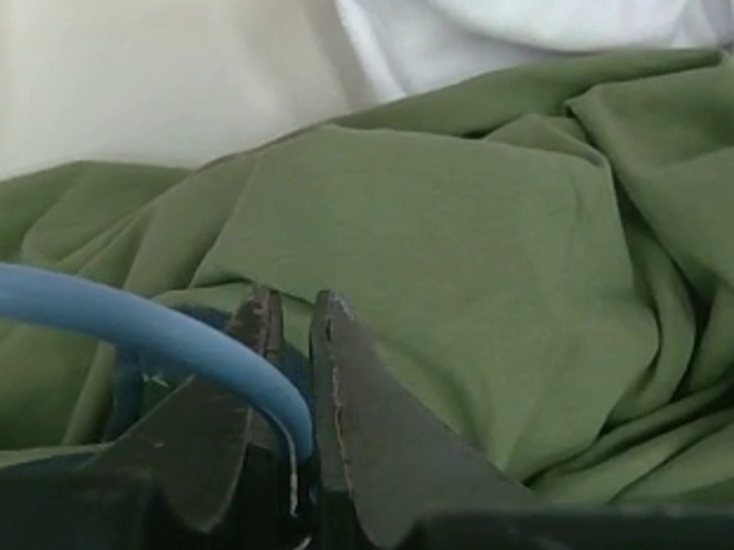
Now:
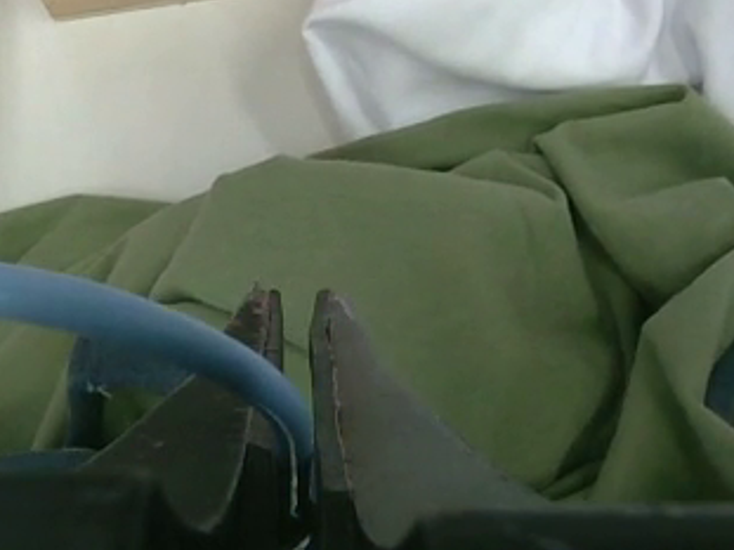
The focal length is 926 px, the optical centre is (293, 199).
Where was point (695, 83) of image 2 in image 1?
[725, 45]
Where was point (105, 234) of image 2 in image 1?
[119, 206]
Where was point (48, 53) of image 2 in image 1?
[39, 7]
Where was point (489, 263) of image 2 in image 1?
[542, 235]
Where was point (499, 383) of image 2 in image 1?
[551, 356]
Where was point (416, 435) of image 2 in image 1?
on the gripper
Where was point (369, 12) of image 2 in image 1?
out of view
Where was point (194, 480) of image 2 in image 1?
on the gripper
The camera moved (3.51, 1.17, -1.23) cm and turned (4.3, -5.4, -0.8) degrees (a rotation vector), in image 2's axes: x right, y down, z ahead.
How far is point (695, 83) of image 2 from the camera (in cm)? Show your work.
Same point in image 1: (725, 45)
Lens distortion: small
Corrected for the turn = (725, 45) rotated by (-4.3, 5.4, 0.8) degrees = (833, 117)
Parallax in x = 833 − 695 = 138 px
Pixels from centre = 833 − 293 = 540 px
Depth = (focal length × move right − pixels from centre × move ahead) ÷ parallax = (926 × 3.51 − 540 × (-1.23)) ÷ 138 = (3250.26 − (-664.2)) ÷ 138 = 3914.46 ÷ 138 = 28.4 cm
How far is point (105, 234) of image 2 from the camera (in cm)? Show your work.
Same point in image 1: (119, 206)
Lens distortion: small
Corrected for the turn = (119, 206) rotated by (-4.3, 5.4, 0.8) degrees = (207, 273)
Parallax in x = 207 − 105 = 102 px
Pixels from centre = 207 − 293 = -86 px
Depth = (focal length × move right − pixels from centre × move ahead) ÷ parallax = (926 × 3.51 − (-86) × (-1.23)) ÷ 102 = (3250.26 − 105.78) ÷ 102 = 3144.48 ÷ 102 = 30.8 cm
